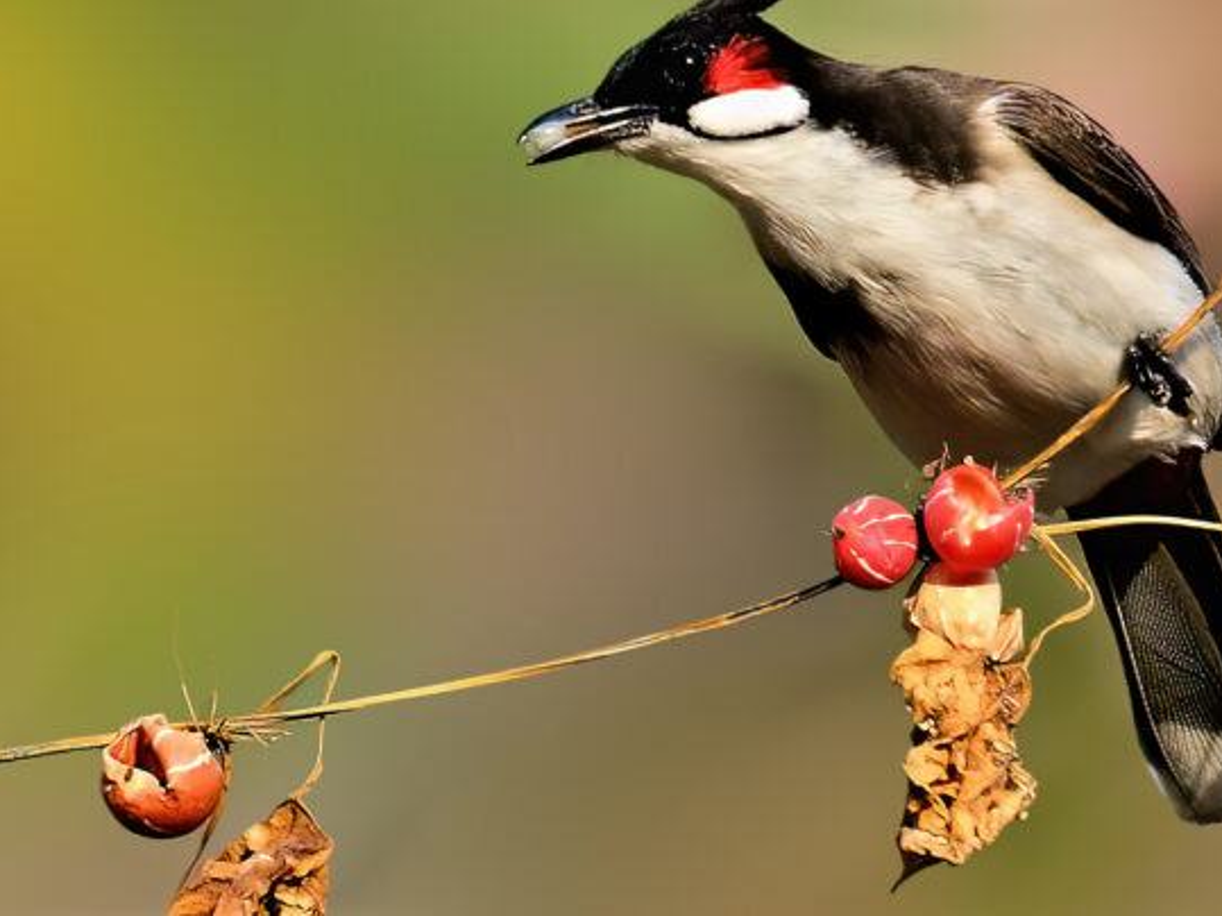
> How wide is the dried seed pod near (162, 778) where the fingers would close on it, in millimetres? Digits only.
17
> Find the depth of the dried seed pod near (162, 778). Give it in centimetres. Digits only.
45.0
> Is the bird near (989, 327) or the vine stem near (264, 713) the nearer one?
vine stem
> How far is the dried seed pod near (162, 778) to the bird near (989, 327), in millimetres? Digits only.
207
